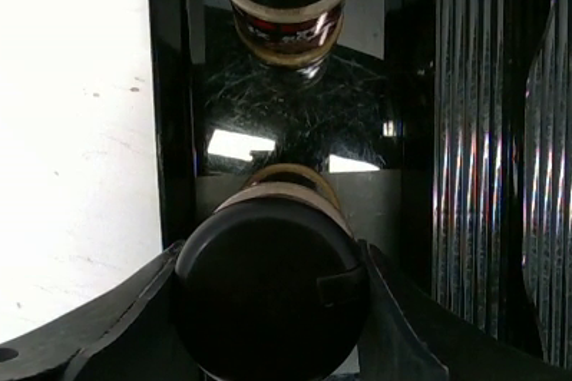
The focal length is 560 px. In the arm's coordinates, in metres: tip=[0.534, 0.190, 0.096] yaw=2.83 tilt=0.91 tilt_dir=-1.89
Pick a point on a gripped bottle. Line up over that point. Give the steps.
Gripped bottle: pixel (267, 294)
Where the gripper would land: (276, 257)
Offset right in the image ≈ -0.001 m
Offset up in the image ≈ -0.004 m
Image right, in the arm's axes = (cos(yaw), sin(yaw)) = (cos(2.83), sin(2.83)) = (-0.952, 0.307)
Image up, in the arm's axes = (-sin(yaw), cos(yaw)) = (-0.307, -0.952)
Move = offset right × image right + offset up × image up = -0.001 × (-0.952, 0.307) + (-0.004) × (-0.307, -0.952) = (0.002, 0.004) m
Target = tip + move = (0.534, 0.190) + (0.002, 0.004) = (0.536, 0.194) m
Distance to move = √(0.002² + 0.004²) = 0.004 m
Lined up to begin with (within 0.02 m)? 0.004 < 0.02, so yes
